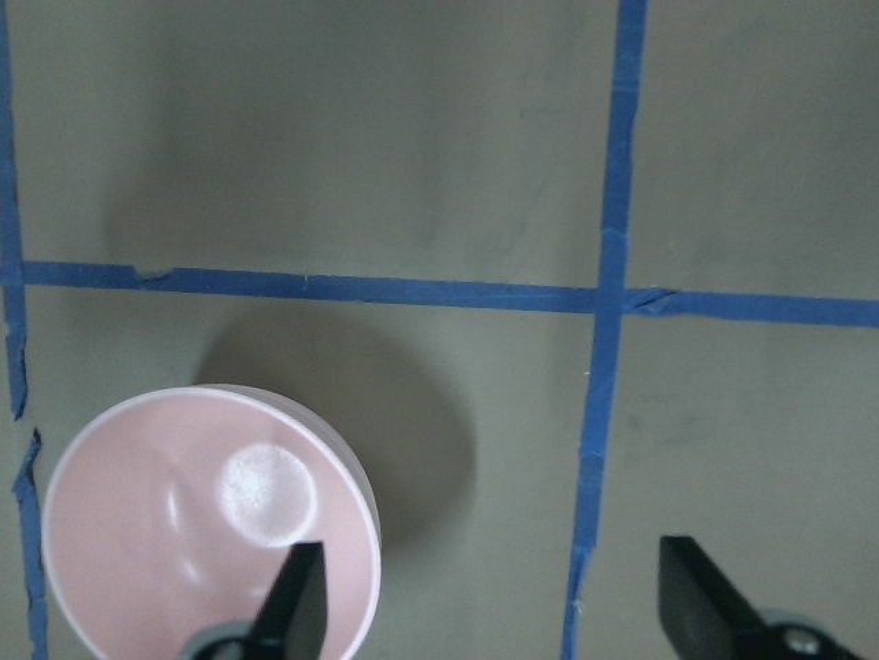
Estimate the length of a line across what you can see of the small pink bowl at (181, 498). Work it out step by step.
Actual span: about 12.0 cm
Edge pixels: (44, 522), (378, 522)
Span in the image = 378 - 44 = 334 px
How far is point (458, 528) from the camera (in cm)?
26.9
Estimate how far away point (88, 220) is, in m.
0.259
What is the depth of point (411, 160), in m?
0.242
